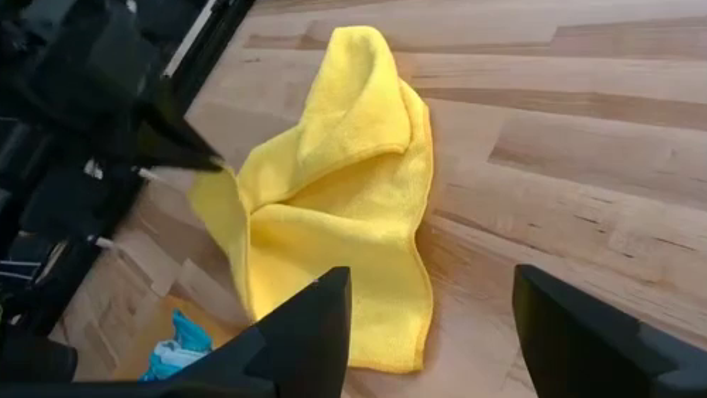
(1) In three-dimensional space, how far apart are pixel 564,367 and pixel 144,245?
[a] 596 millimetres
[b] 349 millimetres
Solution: a
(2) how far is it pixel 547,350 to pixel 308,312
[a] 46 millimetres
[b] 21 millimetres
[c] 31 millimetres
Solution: a
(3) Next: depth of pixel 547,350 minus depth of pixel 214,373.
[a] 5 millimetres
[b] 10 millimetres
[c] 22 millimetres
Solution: c
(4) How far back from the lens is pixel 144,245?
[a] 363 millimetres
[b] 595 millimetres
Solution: b
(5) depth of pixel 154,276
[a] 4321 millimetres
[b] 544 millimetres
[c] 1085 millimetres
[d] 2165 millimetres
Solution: b
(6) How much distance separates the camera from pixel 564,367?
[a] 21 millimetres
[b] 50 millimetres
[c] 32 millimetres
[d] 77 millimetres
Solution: d
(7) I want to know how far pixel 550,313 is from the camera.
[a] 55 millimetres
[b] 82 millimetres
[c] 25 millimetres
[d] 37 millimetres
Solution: b
